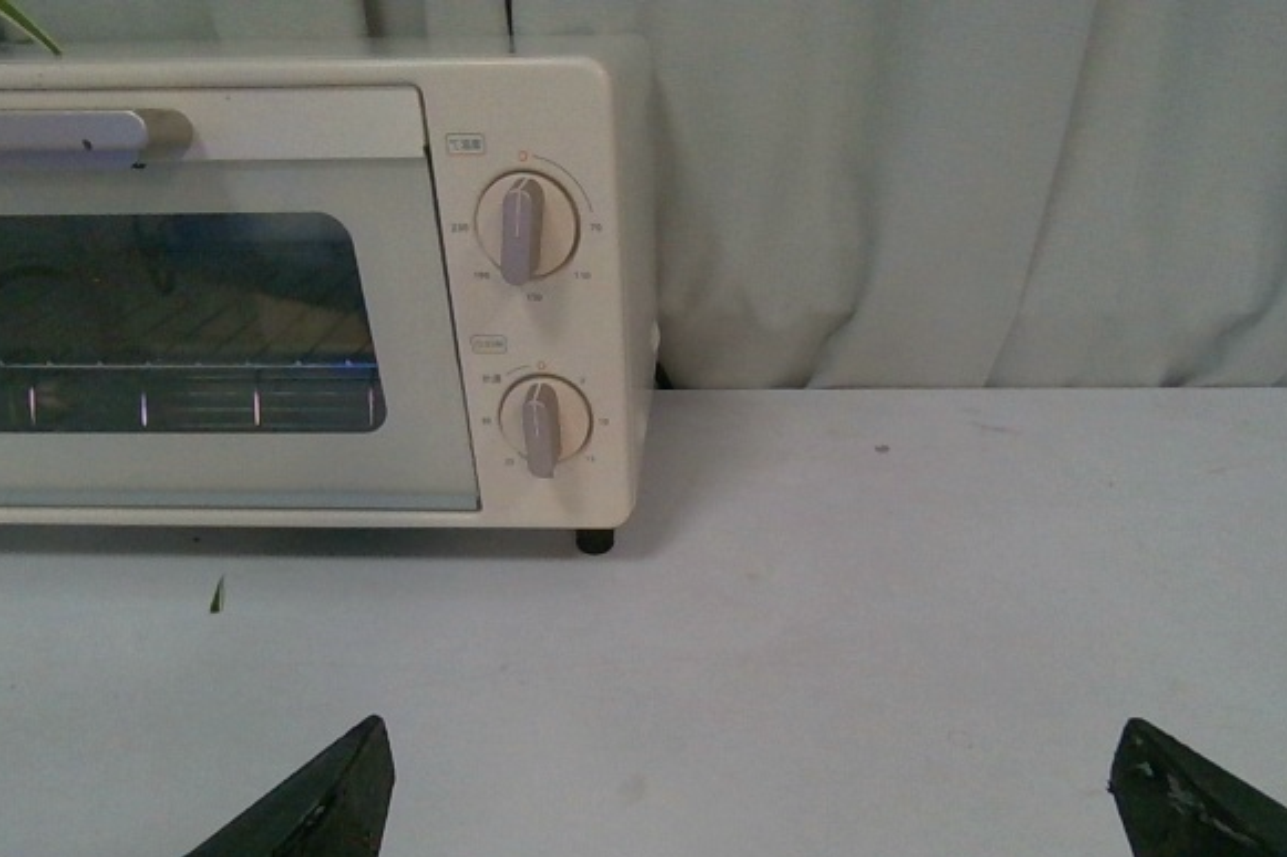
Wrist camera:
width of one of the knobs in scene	3.6 centimetres
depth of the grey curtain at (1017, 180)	49.6 centimetres
